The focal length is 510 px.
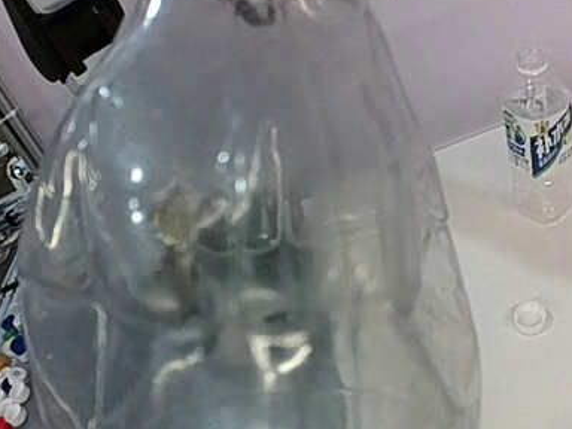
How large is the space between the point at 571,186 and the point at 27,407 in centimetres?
75.3

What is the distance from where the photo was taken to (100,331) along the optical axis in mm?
60

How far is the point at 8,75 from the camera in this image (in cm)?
63.0

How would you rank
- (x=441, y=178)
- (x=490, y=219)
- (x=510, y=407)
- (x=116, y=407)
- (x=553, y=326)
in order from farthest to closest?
1. (x=441, y=178)
2. (x=490, y=219)
3. (x=553, y=326)
4. (x=510, y=407)
5. (x=116, y=407)

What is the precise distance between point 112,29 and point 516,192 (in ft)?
1.53

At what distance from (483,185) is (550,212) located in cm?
11.2

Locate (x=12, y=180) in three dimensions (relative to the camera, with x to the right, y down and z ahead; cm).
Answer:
(-67.5, -8.6, 113.3)

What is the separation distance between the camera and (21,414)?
59.5cm

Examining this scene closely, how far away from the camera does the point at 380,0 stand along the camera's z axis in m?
0.62

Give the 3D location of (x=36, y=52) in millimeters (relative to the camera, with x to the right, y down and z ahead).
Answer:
(-232, -152, 419)

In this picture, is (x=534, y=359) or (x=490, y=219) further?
(x=490, y=219)

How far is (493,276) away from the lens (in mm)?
500

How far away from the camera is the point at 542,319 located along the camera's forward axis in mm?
437

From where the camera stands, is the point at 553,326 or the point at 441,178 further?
the point at 441,178

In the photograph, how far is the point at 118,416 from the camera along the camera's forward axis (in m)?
0.06

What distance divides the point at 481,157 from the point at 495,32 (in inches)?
7.57

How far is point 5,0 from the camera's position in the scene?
15.22 inches

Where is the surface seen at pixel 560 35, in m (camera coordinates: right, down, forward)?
(0.426, -0.280, 0.677)

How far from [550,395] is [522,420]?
3.4 centimetres

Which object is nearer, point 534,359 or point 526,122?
point 534,359

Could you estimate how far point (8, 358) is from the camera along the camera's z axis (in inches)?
27.47

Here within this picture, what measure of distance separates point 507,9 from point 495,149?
21.0 centimetres

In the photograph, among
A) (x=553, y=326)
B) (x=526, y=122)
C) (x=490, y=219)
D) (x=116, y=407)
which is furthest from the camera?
(x=490, y=219)
